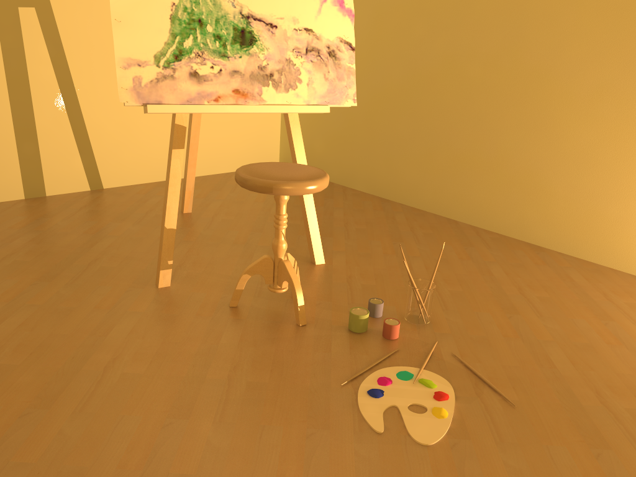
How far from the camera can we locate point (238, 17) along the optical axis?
2244 mm

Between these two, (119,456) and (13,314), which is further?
(13,314)

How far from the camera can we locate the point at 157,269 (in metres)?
2.32

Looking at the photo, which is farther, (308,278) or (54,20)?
(54,20)

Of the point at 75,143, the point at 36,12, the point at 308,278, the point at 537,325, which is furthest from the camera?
the point at 75,143

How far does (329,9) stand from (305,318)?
137cm

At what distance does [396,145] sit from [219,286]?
1.86 meters

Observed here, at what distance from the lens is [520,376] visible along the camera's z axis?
1.83 meters

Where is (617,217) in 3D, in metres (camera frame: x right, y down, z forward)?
(1.51, -0.10, 2.78)

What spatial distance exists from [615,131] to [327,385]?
2004 millimetres

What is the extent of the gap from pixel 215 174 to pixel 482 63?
210 cm

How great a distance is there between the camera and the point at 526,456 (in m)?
1.47

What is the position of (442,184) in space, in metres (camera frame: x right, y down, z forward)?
(0.79, -0.35, 3.50)

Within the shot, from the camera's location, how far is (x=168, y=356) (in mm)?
1817

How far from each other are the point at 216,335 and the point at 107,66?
89.7 inches

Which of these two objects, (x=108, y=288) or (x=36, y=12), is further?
(x=36, y=12)

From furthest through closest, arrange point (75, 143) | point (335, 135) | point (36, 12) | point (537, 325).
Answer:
1. point (335, 135)
2. point (75, 143)
3. point (36, 12)
4. point (537, 325)

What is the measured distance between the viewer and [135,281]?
92.4 inches

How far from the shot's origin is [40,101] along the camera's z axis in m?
3.25

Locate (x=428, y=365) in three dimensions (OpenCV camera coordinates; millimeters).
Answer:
(373, 429, 1861)

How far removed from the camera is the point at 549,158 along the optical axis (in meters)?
2.98

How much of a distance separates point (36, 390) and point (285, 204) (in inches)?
39.7

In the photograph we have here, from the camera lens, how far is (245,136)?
434 centimetres
